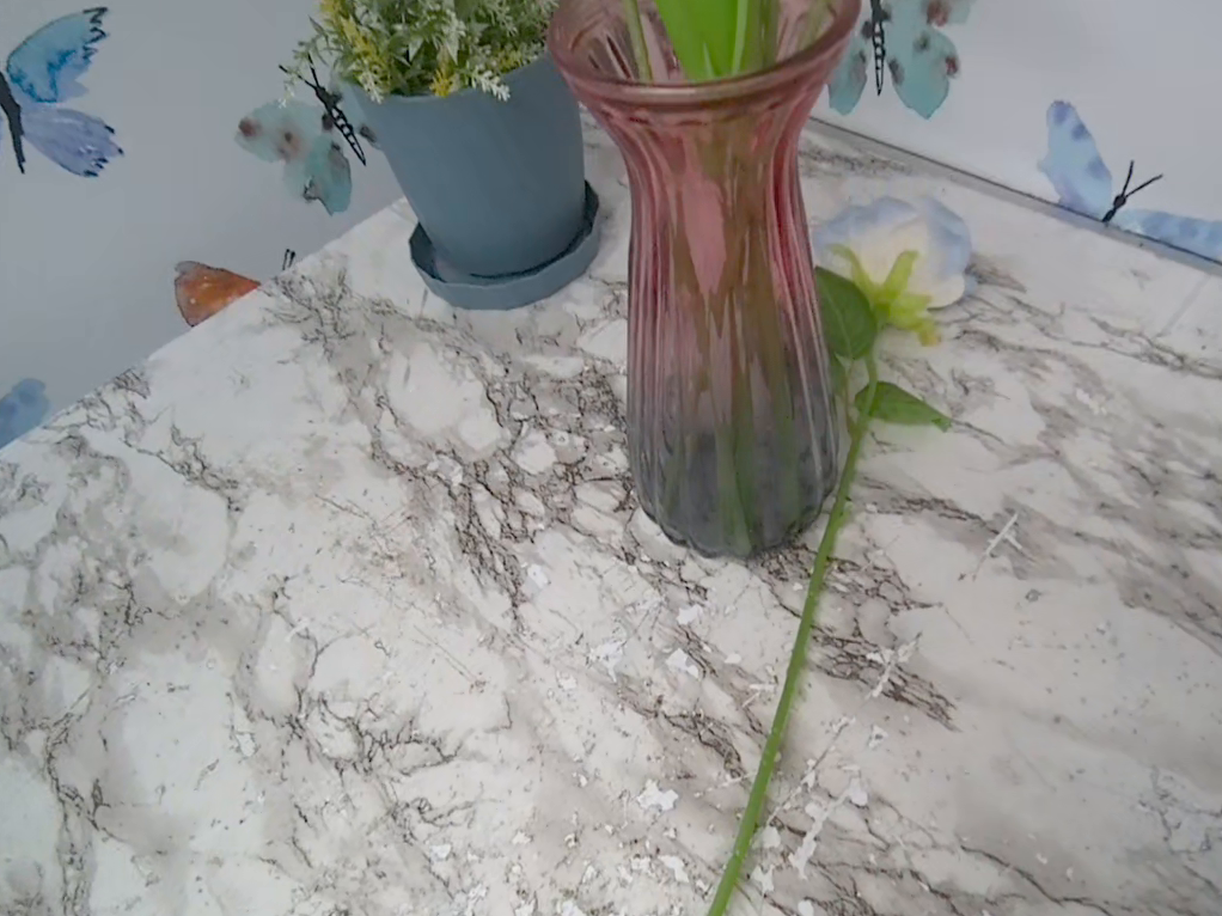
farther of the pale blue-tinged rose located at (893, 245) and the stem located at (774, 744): The pale blue-tinged rose
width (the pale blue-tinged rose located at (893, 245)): 76 millimeters
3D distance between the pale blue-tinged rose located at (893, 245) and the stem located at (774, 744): 267 millimeters
